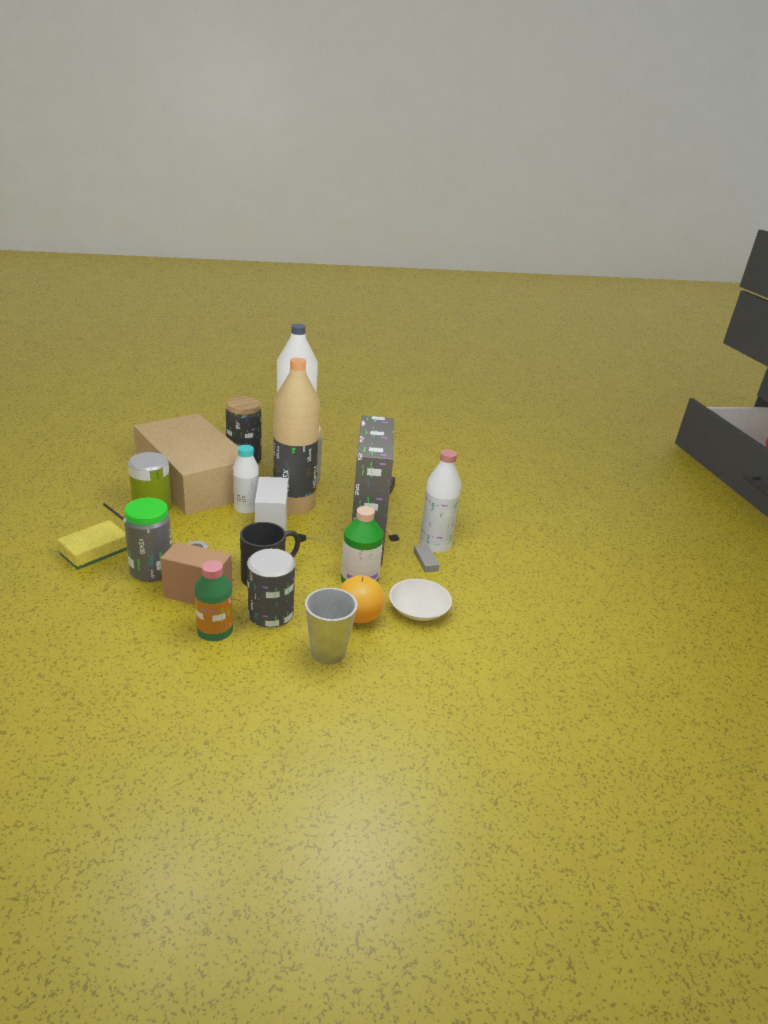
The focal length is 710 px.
> Check whether the bottle seen at x=213, y=603 measures more than 3 cm from side to side.
yes
> Which is at a greater distance from the camera, the bottle seen at x=213, y=603 or the box seen at x=192, y=460?
The box lies farther out.
